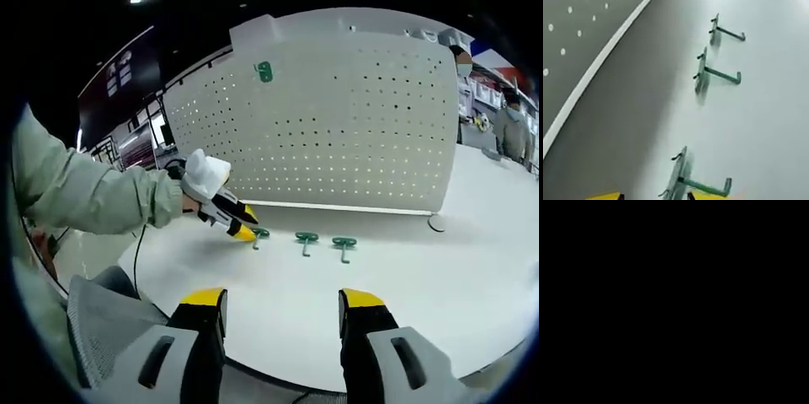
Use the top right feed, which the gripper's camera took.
[request] Measure the straight-line distance from the bench at 791,105 to the point at 564,52.
[reply] 208mm
[request] Is the point at 663,54 more remote from the camera than the bench at 791,105?
[reply] yes
[request] Let me know the depth of the point at 616,141.
[reply] 147mm
